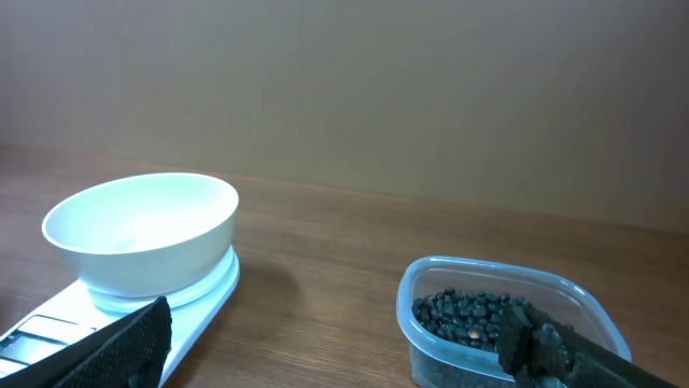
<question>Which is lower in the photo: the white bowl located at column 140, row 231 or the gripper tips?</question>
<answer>In the photo, the gripper tips appear lower than the white bowl located at column 140, row 231.</answer>
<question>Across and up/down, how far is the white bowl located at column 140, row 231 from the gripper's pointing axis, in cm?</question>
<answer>The gripper should go 22.9 cm left and 13.1 cm down.</answer>
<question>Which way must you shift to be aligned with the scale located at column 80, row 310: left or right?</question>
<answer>Pretty sure it's left.</answer>
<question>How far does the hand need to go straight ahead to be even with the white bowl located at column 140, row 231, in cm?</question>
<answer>About 26.6 cm.</answer>
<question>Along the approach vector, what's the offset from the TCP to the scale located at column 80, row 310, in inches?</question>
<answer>The scale located at column 80, row 310 is 6.6 in ahead.</answer>
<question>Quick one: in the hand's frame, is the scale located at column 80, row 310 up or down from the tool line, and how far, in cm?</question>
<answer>The up/down offset of the scale located at column 80, row 310 from the tool axis, in the gripper's frame, is 15.6 cm down.</answer>
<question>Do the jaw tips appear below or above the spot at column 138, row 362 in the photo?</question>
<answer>The jaw tips appear above the spot at column 138, row 362 in the photo.</answer>
